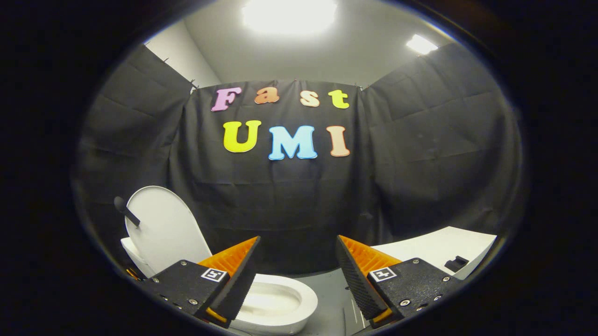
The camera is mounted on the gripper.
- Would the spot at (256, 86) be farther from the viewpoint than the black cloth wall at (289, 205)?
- yes
